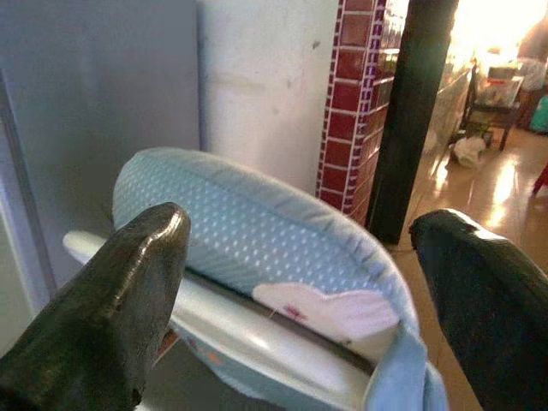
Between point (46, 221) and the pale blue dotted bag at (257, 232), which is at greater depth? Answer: Point (46, 221)
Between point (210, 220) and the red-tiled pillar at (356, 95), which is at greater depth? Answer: The red-tiled pillar at (356, 95)
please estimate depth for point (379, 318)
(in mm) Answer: 215 millimetres
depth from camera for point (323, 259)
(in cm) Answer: 21.6 centimetres
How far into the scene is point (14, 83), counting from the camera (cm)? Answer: 46.0 centimetres
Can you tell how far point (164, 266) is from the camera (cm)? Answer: 8.0 centimetres
